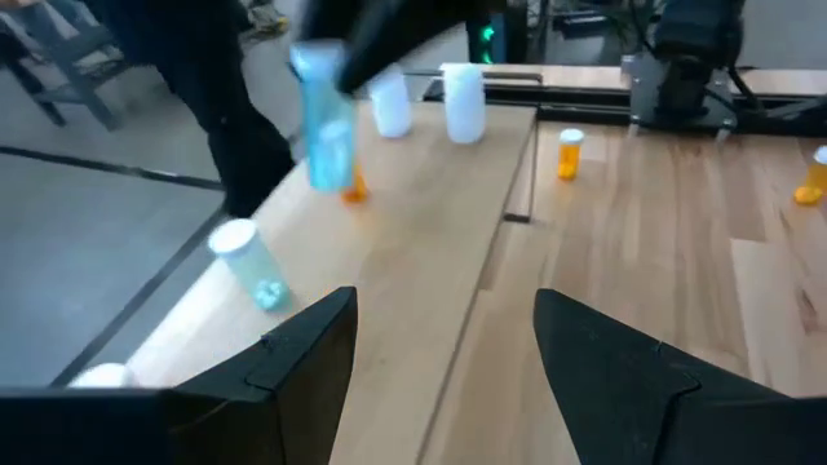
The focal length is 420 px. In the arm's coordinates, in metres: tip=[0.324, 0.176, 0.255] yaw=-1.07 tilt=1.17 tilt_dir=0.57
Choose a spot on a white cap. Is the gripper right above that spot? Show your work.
White cap: pixel (234, 234)
Where the gripper would land: below the picture
Gap right in the picture ≈ -0.125 m
Gap up in the picture ≈ 0.107 m
Picture right, in the arm's axes = (cos(yaw), sin(yaw)) = (cos(-1.07), sin(-1.07)) = (0.480, -0.877)
Picture up, in the arm's axes = (-sin(yaw), cos(yaw)) = (0.877, 0.480)
Move = gap right × picture right + gap up × picture up = -0.125 × (0.480, -0.877) + 0.107 × (0.877, 0.480) = (0.034, 0.161) m
New position = tip + move = (0.324, 0.176) + (0.034, 0.161) = (0.358, 0.337) m
Length of the move = √(0.034² + 0.161²) = 0.165 m
Lined up (within 0.02 m)? 0.165 ≥ 0.02, so no
